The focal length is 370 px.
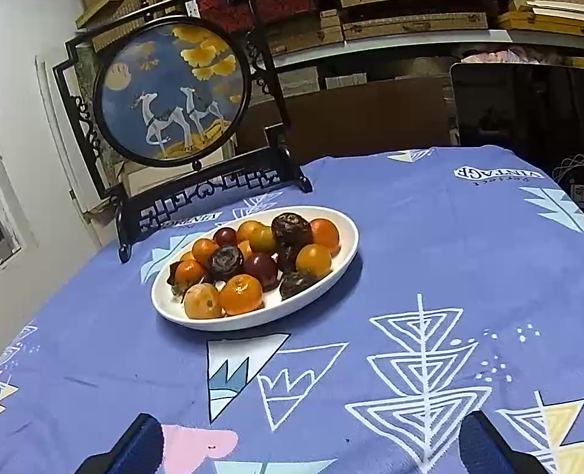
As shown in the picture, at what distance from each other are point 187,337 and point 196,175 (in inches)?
16.64

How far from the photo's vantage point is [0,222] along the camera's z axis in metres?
1.217

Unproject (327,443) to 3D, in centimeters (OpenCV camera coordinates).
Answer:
(2.3, 13.8, 22.2)

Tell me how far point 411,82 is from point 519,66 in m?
0.404

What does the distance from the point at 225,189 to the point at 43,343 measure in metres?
0.458

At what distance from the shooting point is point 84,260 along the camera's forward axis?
153.7 centimetres

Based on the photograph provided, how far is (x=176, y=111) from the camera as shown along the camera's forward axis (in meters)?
0.675

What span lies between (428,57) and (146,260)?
1.238m

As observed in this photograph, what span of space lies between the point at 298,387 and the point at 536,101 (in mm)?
1282

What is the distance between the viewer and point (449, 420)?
8.19 inches

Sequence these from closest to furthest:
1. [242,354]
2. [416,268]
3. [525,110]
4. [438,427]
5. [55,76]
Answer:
1. [438,427]
2. [242,354]
3. [416,268]
4. [55,76]
5. [525,110]

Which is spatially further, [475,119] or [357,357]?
[475,119]

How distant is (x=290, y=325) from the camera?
0.356 metres

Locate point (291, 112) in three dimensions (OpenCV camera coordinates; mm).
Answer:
(-6, -498, 1420)

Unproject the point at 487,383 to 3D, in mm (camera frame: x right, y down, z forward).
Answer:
(141, 100, 225)

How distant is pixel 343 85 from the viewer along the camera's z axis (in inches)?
53.93

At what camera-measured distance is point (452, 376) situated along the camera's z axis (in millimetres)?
243

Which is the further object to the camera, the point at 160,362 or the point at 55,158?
the point at 55,158

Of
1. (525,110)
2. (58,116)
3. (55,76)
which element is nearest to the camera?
(55,76)

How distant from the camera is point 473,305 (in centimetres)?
30.9

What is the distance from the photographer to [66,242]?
4.754 feet

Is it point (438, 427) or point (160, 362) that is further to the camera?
point (160, 362)

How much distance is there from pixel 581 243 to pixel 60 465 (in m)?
0.591
